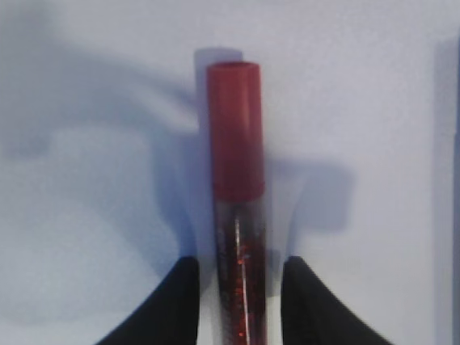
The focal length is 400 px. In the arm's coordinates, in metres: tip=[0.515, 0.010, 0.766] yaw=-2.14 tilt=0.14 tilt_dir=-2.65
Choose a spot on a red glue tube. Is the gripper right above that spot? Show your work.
Red glue tube: pixel (238, 234)
Where the gripper would land: (240, 285)
Offset right in the picture ≈ -0.002 m
Offset up in the picture ≈ 0.024 m
Picture right, in the arm's axes = (cos(yaw), sin(yaw)) = (cos(-2.14), sin(-2.14)) = (-0.539, -0.842)
Picture up, in the arm's axes = (-sin(yaw), cos(yaw)) = (0.842, -0.539)
Move = offset right × picture right + offset up × picture up = -0.002 × (-0.539, -0.842) + 0.024 × (0.842, -0.539) = (0.021, -0.011) m
New position = tip + move = (0.515, 0.010) + (0.021, -0.011) = (0.536, -0.001) m
Distance to move = √(0.021² + (-0.011)²) = 0.024 m
Lined up (within 0.02 m)? 0.024 ≥ 0.02, so no
